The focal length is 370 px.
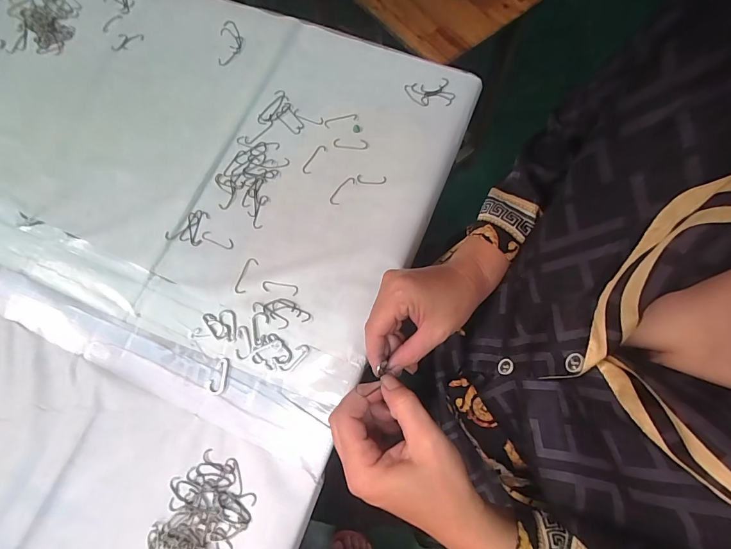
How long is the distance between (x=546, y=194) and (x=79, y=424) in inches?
19.37

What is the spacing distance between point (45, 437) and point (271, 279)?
0.267m

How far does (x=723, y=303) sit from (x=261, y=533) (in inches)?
15.26

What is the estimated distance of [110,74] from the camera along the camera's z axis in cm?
49.3

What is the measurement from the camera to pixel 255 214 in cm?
43.3

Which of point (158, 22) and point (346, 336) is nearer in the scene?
point (346, 336)

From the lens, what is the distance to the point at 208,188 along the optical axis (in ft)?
1.446

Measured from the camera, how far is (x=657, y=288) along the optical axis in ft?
0.596

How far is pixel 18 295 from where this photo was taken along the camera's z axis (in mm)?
412

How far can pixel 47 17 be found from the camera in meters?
0.523

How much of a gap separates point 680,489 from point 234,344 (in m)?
0.362

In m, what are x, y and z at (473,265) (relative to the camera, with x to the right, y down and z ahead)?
(0.091, -0.008, 0.311)

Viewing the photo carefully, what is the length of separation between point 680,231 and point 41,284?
56.6 cm

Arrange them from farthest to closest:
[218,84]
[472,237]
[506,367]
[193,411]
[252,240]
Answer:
[218,84] → [252,240] → [193,411] → [472,237] → [506,367]

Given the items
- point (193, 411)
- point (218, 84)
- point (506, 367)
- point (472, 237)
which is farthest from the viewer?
point (218, 84)

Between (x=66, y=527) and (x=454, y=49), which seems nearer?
(x=66, y=527)

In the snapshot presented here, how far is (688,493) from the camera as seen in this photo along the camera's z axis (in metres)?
0.189

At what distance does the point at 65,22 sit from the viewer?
52.0 cm

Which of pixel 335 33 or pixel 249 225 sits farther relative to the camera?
pixel 335 33

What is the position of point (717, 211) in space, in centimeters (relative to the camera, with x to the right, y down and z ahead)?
(15.6, -2.8, 16.4)

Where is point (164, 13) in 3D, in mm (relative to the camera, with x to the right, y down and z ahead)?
(-281, -365, 518)

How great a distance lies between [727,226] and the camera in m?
0.160

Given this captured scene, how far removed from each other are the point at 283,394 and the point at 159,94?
41.0 cm
